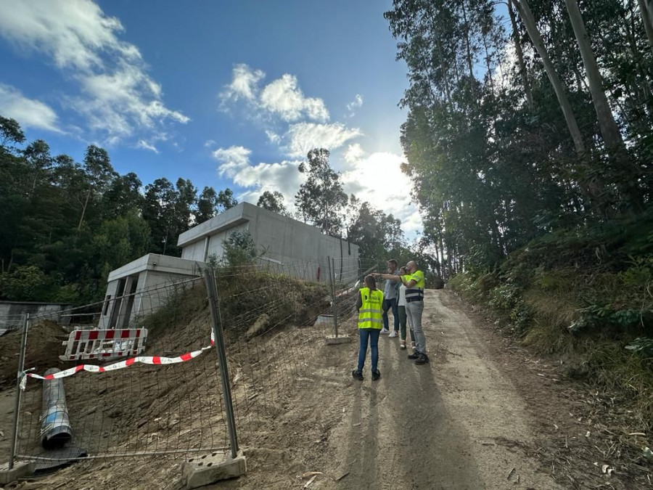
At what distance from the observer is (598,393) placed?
3453mm

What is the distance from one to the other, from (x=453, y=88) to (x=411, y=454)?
1948 cm

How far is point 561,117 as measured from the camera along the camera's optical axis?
9266 mm

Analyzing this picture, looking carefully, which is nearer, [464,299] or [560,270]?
[560,270]

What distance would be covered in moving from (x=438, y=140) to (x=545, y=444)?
10.0 metres

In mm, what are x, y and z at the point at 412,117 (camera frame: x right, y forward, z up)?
(5957, 19297, 8847)

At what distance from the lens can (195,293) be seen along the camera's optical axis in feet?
36.1

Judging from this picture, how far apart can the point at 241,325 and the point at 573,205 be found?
10.2 m

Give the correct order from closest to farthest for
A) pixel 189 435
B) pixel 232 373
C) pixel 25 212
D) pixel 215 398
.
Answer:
pixel 189 435 → pixel 215 398 → pixel 232 373 → pixel 25 212

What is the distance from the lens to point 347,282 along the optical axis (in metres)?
9.22

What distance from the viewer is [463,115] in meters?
10.3

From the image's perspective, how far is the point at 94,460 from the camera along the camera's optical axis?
3.70 metres

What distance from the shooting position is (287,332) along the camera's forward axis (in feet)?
24.0

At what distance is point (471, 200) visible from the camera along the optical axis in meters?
10.1

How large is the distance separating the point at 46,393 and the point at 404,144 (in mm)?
22957

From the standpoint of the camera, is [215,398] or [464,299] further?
[464,299]

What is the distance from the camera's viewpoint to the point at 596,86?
22.8 feet

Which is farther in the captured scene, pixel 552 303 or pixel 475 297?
pixel 475 297

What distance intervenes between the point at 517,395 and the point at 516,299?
160 inches

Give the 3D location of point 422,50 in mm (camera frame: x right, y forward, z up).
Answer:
(5976, 17312, 12087)

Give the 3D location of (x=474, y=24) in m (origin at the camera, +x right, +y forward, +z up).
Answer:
(8.08, 15.16, 12.01)

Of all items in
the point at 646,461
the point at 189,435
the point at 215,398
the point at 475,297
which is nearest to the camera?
the point at 646,461

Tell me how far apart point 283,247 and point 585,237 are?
58.0 ft
